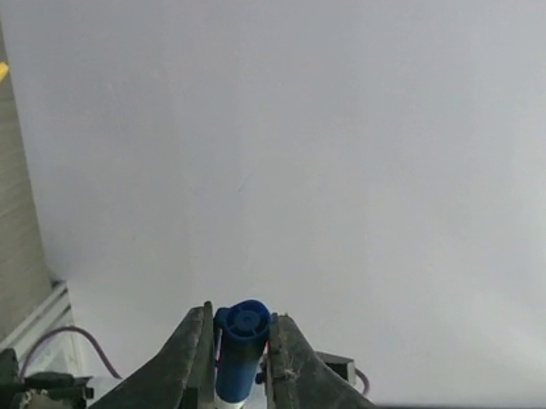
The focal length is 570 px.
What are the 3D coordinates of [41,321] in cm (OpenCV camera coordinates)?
(-34.5, 17.4, 82.1)

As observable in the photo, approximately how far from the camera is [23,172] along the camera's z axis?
0.816m

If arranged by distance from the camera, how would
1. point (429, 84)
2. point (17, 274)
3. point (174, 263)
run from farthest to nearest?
point (174, 263)
point (429, 84)
point (17, 274)

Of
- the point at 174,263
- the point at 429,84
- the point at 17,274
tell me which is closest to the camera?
the point at 17,274

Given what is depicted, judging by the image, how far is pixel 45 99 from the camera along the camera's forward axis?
0.827m

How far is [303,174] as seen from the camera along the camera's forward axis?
85.2 cm

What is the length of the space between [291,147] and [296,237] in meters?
0.137

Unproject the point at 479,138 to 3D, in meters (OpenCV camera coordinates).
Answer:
(0.295, -0.093, 0.835)

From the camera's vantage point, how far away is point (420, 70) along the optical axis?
81.4cm

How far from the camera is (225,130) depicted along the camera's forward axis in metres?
0.838

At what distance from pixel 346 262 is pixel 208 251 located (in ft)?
0.706

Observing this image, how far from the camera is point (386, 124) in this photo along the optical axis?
0.832 m

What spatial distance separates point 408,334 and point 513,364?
18.1cm

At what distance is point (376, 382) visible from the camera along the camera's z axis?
36.88 inches

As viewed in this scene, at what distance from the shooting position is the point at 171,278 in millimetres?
897

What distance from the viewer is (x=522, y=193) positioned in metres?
0.853

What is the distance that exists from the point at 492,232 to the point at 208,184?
1.421 ft

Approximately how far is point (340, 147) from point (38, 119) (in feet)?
1.462

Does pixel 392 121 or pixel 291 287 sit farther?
pixel 291 287

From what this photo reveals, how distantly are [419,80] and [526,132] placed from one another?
0.173 meters

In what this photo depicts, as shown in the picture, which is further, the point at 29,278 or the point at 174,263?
the point at 174,263

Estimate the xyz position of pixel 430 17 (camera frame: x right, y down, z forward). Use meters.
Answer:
(0.213, -0.252, 0.798)
